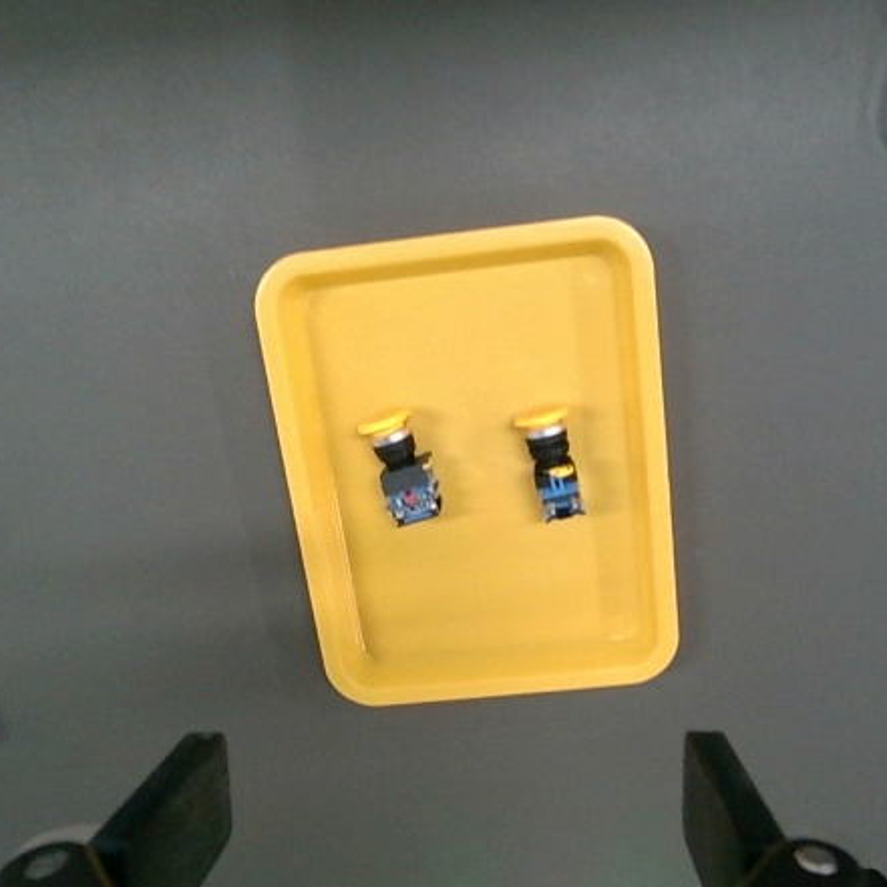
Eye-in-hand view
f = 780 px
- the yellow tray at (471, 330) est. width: 26.5 cm
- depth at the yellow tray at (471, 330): 54.4 cm
